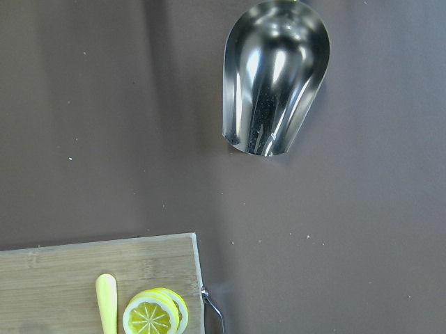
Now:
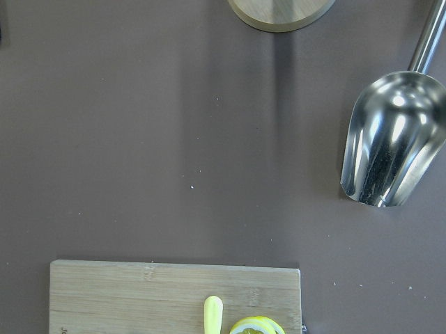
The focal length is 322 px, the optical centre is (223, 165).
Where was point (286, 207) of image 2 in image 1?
[175, 168]
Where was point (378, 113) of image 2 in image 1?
[256, 51]
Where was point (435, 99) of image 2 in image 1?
[312, 27]
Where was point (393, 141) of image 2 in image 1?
[274, 81]
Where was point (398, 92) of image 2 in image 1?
[275, 25]
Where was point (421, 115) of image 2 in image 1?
[300, 49]
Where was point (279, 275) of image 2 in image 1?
[172, 242]
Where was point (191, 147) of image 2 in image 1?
[63, 113]
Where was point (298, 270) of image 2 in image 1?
[193, 234]
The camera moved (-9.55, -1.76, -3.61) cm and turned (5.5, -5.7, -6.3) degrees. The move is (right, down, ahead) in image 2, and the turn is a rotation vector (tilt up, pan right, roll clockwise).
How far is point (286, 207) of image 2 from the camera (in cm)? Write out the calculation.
Match in image 1: (175, 168)
Lens distortion: small
With the camera's turn undone = (175, 168) rotated by (-5.5, 5.7, 6.3) degrees = (205, 195)
Shift in x = 205 - 286 = -81 px
Pixels from centre = 205 - 223 = -18 px
Depth = (focal length · move right - pixels from centre · move ahead) / shift = (322 · (-9.55) - (-18) · (-3.61)) / (-81) = (-3075.1 - 64.98) / (-81) = -3140.08 / (-81) = 38.8 cm
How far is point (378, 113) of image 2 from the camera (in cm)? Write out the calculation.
Match in image 1: (256, 51)
Lens distortion: small
With the camera's turn undone = (256, 51) rotated by (-5.5, 5.7, 6.3) degrees = (298, 89)
Shift in x = 298 - 378 = -80 px
Pixels from centre = 298 - 223 = 75 px
Depth = (focal length · move right - pixels from centre · move ahead) / shift = (322 · (-9.55) - 75 · (-3.61)) / (-80) = (-3075.1 - (-270.75)) / (-80) = -2804.35 / (-80) = 35.1 cm
